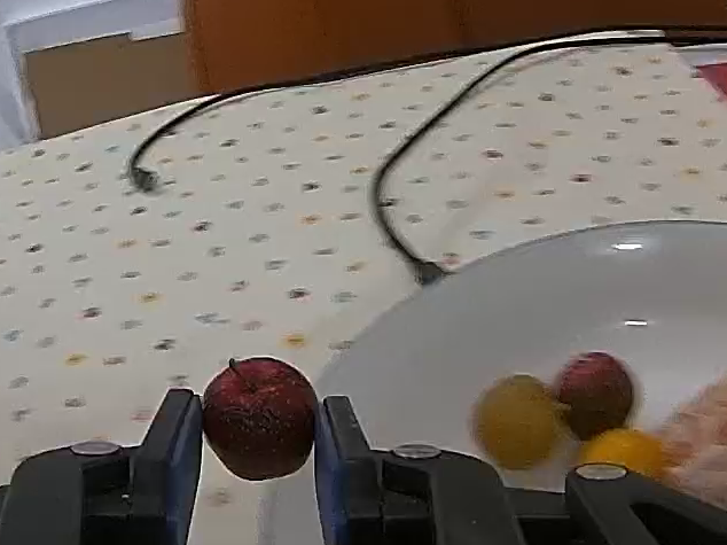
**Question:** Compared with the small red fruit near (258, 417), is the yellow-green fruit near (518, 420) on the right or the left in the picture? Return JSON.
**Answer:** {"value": "right"}

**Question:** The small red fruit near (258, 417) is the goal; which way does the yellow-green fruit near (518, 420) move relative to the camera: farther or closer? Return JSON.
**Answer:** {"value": "closer"}

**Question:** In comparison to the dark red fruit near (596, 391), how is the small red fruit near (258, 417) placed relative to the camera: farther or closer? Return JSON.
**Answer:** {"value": "closer"}

